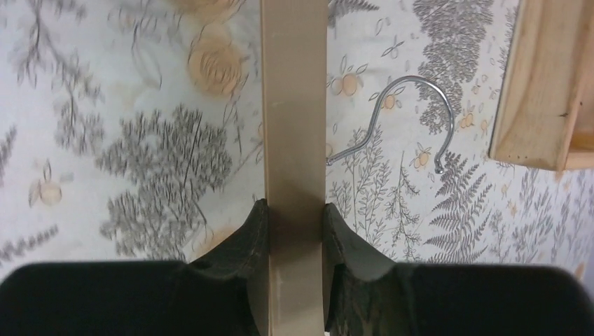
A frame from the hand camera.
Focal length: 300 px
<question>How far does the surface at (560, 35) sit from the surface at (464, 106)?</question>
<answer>84 mm</answer>
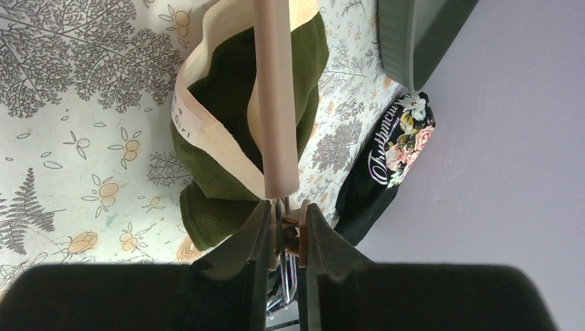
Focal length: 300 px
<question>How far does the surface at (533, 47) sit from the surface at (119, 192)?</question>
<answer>730 mm</answer>
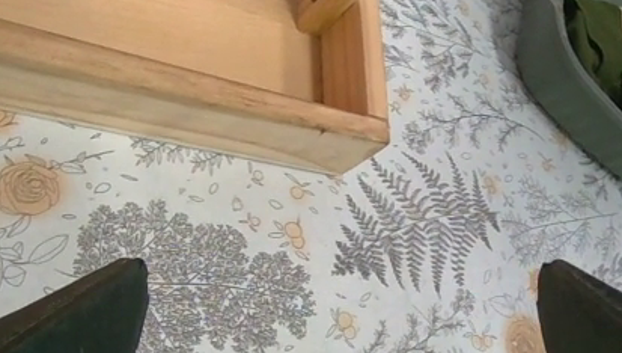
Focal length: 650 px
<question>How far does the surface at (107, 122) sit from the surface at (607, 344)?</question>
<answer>279 mm</answer>
